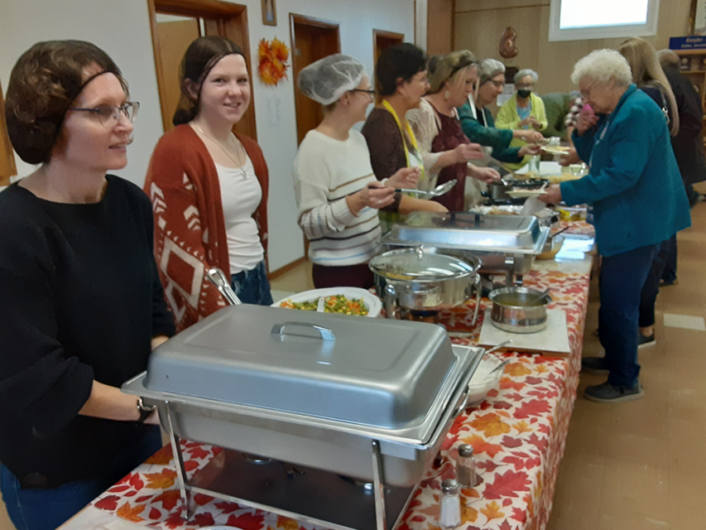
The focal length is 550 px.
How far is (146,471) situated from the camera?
2.80 feet

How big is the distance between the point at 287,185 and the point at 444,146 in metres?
1.80

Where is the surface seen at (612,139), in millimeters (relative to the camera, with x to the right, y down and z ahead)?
(849, -409, 1791)

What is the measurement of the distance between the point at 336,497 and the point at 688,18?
6.31 m

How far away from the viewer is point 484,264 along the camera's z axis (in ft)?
4.84

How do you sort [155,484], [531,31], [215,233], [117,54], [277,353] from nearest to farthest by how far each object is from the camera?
[277,353] → [155,484] → [215,233] → [117,54] → [531,31]

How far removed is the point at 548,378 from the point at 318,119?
11.2 feet

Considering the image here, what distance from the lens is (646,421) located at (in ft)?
6.52

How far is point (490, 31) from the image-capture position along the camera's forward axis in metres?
6.07

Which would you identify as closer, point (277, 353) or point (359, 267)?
point (277, 353)

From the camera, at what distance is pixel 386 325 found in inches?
29.1

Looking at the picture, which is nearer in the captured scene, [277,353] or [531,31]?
[277,353]

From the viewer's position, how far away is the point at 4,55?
6.01 feet

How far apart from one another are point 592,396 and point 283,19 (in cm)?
282

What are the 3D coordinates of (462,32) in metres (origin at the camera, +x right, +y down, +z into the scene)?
(1.23, -2.62, 6.19)

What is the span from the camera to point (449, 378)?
69 centimetres

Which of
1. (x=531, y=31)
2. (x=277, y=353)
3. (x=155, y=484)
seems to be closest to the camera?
(x=277, y=353)

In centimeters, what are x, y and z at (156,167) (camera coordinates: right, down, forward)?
(-41, -20, 115)

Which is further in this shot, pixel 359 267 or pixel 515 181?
pixel 515 181

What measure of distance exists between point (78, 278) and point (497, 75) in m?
2.87

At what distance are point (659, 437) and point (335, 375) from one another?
174cm

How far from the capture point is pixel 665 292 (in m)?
3.27

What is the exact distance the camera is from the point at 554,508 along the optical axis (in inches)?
61.9
